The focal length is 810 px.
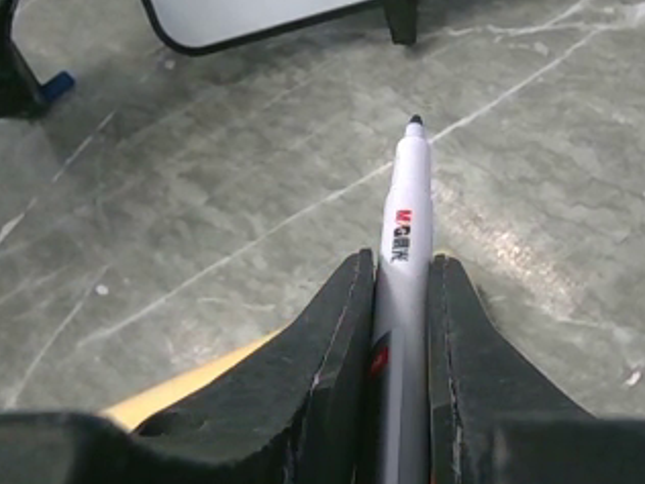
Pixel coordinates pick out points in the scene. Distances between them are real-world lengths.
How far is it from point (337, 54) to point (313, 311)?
0.36 m

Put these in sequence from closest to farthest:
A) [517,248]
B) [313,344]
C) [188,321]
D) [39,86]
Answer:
[313,344] < [517,248] < [188,321] < [39,86]

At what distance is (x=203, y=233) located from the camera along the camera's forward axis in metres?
0.46

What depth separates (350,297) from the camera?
12.5 cm

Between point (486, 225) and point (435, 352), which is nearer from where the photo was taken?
point (435, 352)

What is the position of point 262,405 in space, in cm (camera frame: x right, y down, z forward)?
(-0.6, 1.7, 8.6)

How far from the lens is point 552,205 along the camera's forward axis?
0.38 m

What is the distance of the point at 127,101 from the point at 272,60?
0.325 ft

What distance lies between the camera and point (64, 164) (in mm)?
516

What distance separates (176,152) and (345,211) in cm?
11.9

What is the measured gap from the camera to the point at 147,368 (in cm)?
44.6

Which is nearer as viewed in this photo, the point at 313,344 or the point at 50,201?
the point at 313,344

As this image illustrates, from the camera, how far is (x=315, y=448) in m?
0.08

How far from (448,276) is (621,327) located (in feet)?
0.81

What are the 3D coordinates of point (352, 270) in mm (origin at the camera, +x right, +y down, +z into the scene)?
(5, 5, 140)

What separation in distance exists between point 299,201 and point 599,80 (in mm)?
170

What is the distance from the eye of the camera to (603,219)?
1.204ft

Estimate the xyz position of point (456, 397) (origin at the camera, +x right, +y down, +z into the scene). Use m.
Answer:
(0.014, 0.017, 0.086)

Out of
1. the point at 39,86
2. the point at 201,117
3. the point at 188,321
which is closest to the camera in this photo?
the point at 188,321

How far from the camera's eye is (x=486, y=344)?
0.10 metres

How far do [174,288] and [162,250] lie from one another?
0.083ft

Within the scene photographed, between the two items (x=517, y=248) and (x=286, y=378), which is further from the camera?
(x=517, y=248)

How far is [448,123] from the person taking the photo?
16.37 inches
